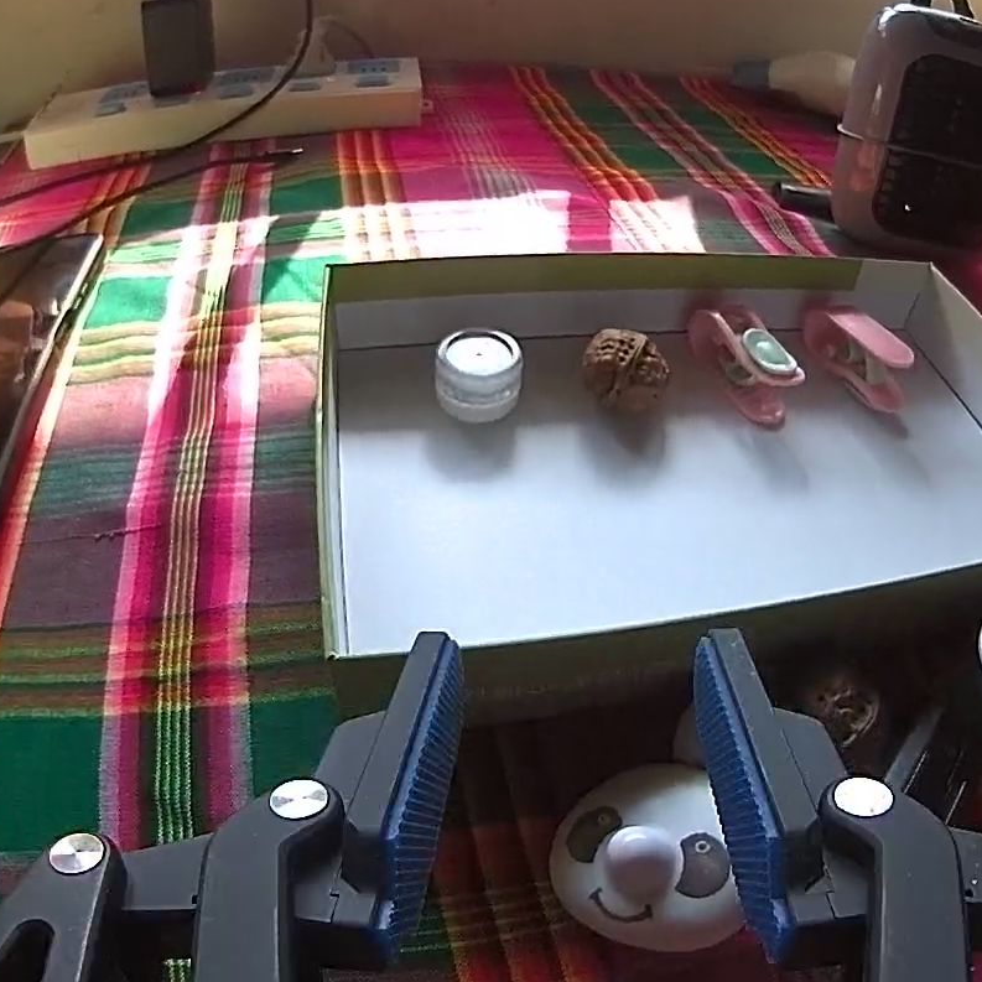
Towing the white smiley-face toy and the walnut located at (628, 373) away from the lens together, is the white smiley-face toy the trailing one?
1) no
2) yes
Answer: 2
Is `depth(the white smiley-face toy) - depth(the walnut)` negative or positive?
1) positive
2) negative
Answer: 2
